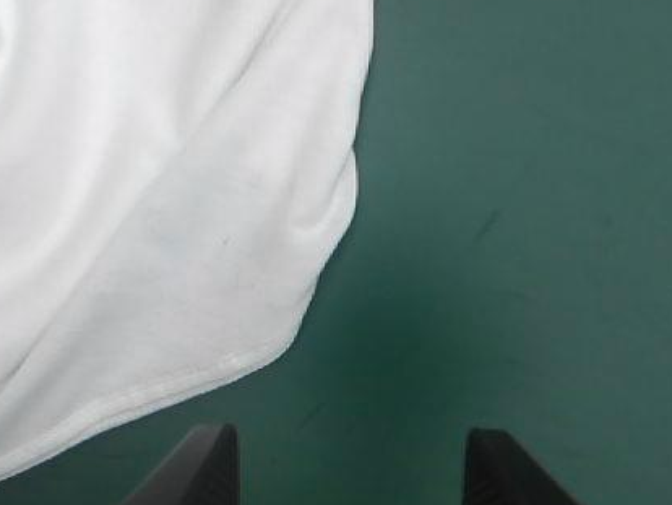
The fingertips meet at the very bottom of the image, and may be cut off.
Is the cloth seen at (91, 120) less than 10 cm from where the fingers end? No
